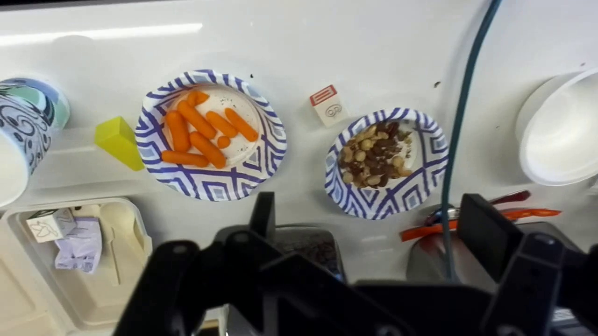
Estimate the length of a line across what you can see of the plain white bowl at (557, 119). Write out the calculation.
Actual span ≈ 13.1 cm
Edges: (556, 76), (556, 185)
Span in pixels = 185 - 76 = 109 px
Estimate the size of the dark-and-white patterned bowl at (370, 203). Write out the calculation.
Actual span ≈ 14.7 cm
Edges: (324, 183), (446, 142)
Span in pixels = sqrt((446 - 324)^2 + (183 - 142)^2) = 129 px
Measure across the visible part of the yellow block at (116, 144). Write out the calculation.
Actual span ≈ 5.0 cm
Edges: (107, 120), (124, 164)
Span in pixels = sqrt((124 - 107)^2 + (164 - 120)^2) = 47 px
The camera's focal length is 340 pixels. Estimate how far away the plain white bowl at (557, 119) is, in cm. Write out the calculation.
Depth = focal length * actual span / span in pixels = 340 * 13.1 / 109 = 40.9 cm
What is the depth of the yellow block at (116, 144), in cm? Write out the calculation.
Depth = focal length * actual span / span in pixels = 340 * 5.0 / 47 = 36.2 cm
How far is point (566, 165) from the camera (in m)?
0.44
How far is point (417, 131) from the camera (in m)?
0.41
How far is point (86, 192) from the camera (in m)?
0.41
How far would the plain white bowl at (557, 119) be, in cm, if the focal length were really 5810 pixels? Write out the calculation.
Depth = focal length * actual span / span in pixels = 5810 * 13.1 / 109 = 698.3 cm
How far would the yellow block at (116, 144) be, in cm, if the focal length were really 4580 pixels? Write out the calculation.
Depth = focal length * actual span / span in pixels = 4580 * 5.0 / 47 = 487.2 cm
